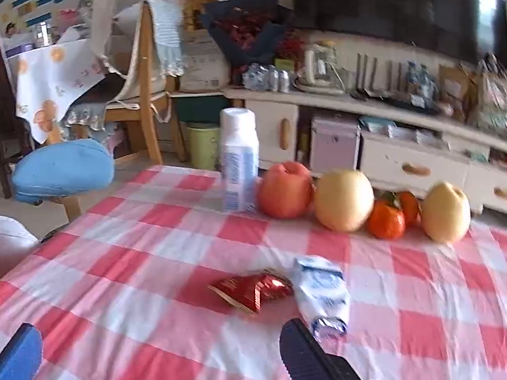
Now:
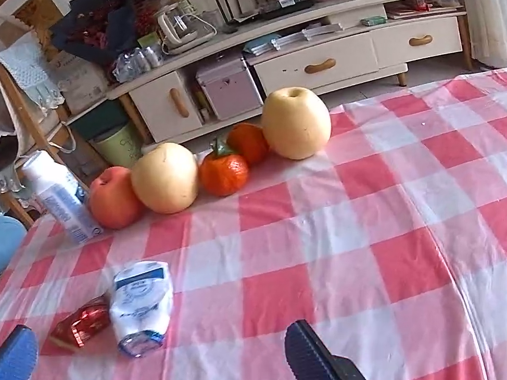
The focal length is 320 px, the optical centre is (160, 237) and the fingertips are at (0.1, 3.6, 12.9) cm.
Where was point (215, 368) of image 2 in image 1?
[381, 370]
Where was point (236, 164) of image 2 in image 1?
[400, 220]
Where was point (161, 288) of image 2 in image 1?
[343, 288]
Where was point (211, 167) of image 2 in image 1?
[385, 211]
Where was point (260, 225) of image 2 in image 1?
[409, 275]
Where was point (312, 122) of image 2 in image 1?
[462, 222]
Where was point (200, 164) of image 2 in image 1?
[374, 204]
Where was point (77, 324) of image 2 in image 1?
[261, 286]
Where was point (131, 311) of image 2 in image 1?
[321, 297]
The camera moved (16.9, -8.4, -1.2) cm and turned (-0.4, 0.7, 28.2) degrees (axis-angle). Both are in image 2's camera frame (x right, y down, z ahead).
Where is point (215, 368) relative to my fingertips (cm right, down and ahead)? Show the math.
In image 1: (381, 370)
Lens distortion: too large to triangulate
Depth: about 21.3 cm
Right of the camera: about 4.0 cm
Down from the camera: about 9.4 cm
From the fingertips = (right, down, depth) - fingertips = (4.0, 9.4, 21.3) - (0.1, 3.6, 12.9) = (3.9, 5.8, 8.4) cm
Would closing now pinch that exact spot? no
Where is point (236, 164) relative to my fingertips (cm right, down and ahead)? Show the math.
In image 1: (400, 220)
Lens distortion: too large to triangulate
Depth: about 32.7 cm
Right of the camera: about 8.1 cm
Down from the camera: about -7.8 cm
From the fingertips = (right, down, depth) - fingertips = (8.1, -7.8, 32.7) - (0.1, 3.6, 12.9) = (8.0, -11.4, 19.8) cm
Would closing now pinch that exact spot? no
